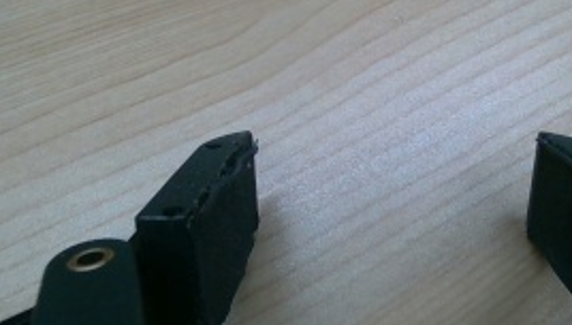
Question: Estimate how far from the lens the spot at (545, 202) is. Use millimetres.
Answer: Around 81 mm.

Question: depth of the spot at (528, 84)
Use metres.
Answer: Somewhere near 0.118 m.

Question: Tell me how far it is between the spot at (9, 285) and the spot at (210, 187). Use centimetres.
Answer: Roughly 6.4 cm.

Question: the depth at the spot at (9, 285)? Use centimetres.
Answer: 11.1 cm, roughly.

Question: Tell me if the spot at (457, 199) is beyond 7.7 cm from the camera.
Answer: yes

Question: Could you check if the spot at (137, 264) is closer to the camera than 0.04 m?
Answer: no

